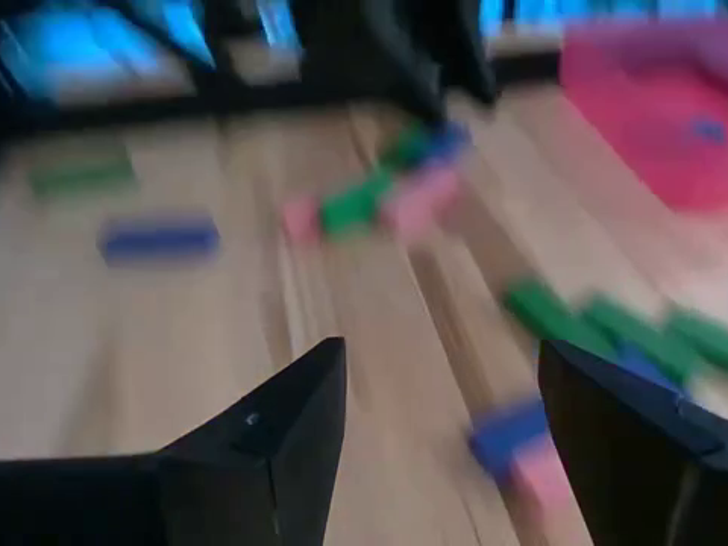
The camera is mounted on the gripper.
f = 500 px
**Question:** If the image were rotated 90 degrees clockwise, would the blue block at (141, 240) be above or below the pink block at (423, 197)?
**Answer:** Above.

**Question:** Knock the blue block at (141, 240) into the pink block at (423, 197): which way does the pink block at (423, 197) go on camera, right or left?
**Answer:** Right.

